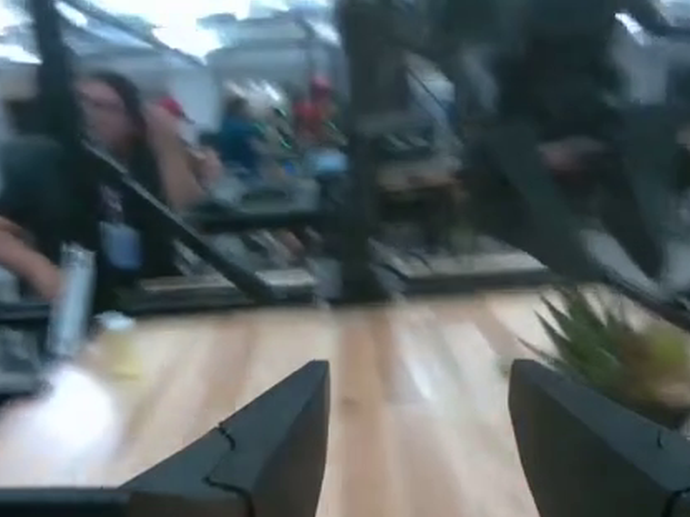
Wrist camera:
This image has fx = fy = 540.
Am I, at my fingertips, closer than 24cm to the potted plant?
Nope.

